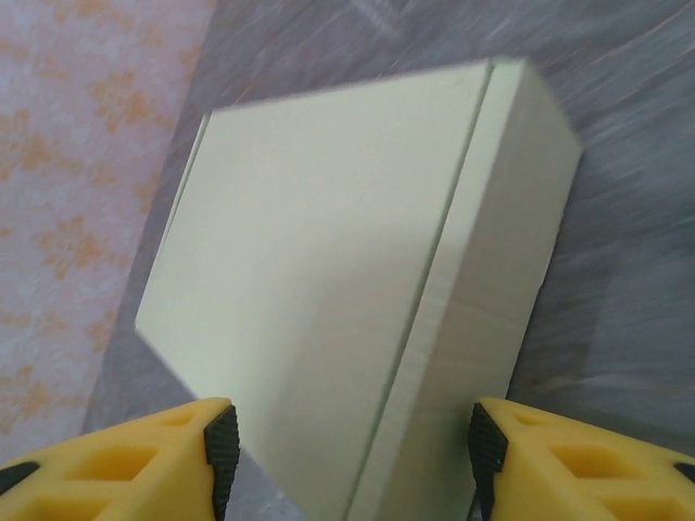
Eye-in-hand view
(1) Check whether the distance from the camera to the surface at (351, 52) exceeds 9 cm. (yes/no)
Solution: Yes.
